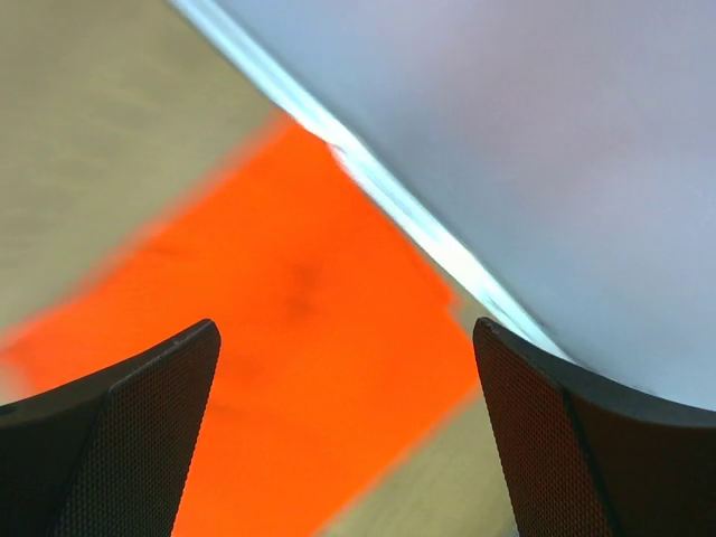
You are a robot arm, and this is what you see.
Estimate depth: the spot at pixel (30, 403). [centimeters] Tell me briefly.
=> The spot at pixel (30, 403) is at a depth of 8.2 cm.
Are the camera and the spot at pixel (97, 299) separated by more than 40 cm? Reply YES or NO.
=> NO.
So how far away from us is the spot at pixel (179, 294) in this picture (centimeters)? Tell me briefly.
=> The distance from the camera to the spot at pixel (179, 294) is 30.0 cm.
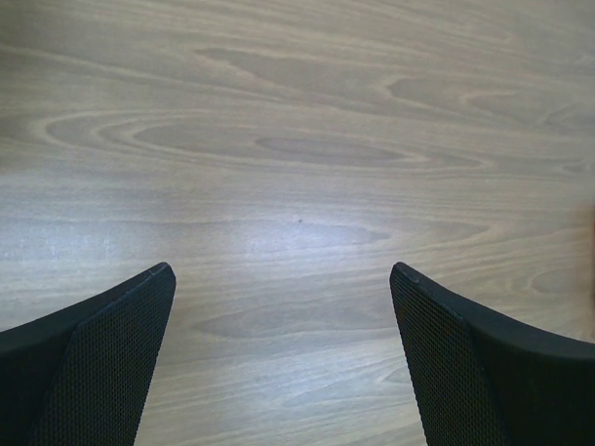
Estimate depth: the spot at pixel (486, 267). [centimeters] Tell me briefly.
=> The spot at pixel (486, 267) is at a depth of 40.8 cm.
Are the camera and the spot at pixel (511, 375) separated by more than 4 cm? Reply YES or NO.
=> YES.
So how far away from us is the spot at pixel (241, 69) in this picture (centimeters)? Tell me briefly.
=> The distance from the camera to the spot at pixel (241, 69) is 32.6 cm.
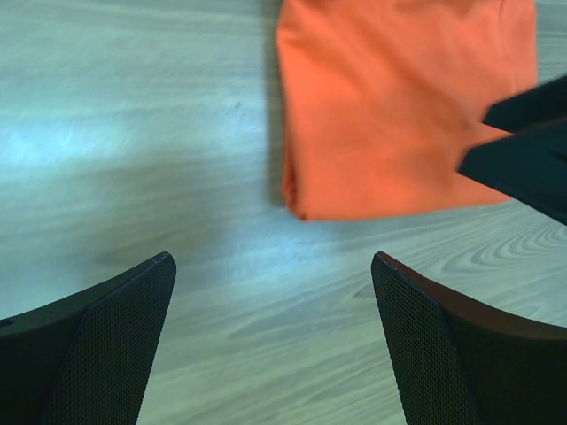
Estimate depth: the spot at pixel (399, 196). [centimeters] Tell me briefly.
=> The spot at pixel (399, 196) is at a depth of 23.3 cm.
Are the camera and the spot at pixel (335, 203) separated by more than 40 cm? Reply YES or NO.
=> NO.
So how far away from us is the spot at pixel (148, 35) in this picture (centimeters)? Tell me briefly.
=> The distance from the camera to the spot at pixel (148, 35) is 18.8 cm.
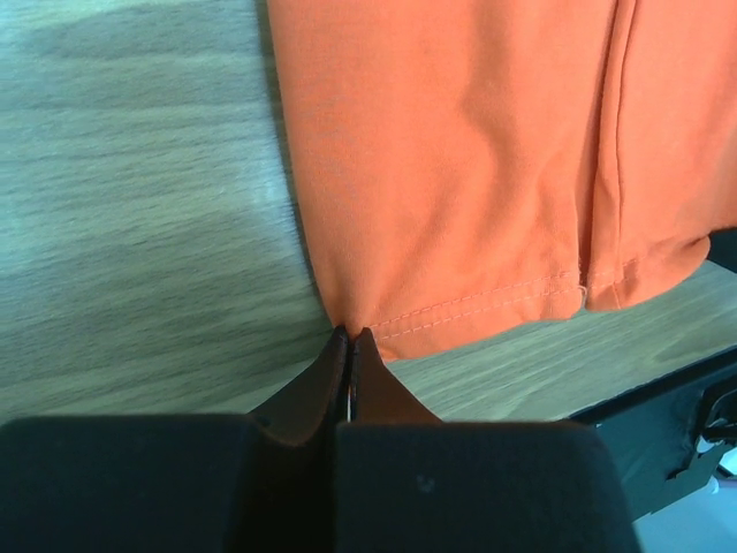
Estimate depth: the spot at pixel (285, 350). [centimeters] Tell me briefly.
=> The spot at pixel (285, 350) is at a depth of 14.7 cm.
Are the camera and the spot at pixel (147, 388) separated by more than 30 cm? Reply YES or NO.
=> NO.
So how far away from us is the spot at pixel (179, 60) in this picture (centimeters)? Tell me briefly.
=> The distance from the camera to the spot at pixel (179, 60) is 10.2 cm.
